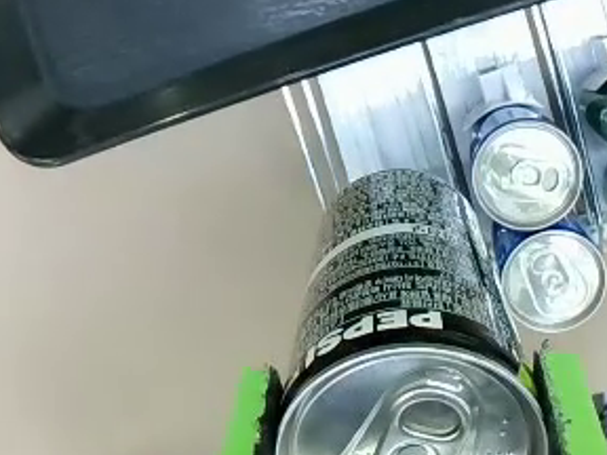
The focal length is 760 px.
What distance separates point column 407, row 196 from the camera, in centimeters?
20.5 cm or so.
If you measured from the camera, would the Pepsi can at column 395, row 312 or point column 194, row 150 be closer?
the Pepsi can at column 395, row 312
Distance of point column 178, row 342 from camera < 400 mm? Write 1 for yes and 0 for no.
0
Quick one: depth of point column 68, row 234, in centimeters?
55.3 cm from the camera.
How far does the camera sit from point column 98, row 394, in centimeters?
The camera is 58.5 cm from point column 98, row 394.
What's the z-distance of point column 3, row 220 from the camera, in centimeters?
Around 56.2 cm.
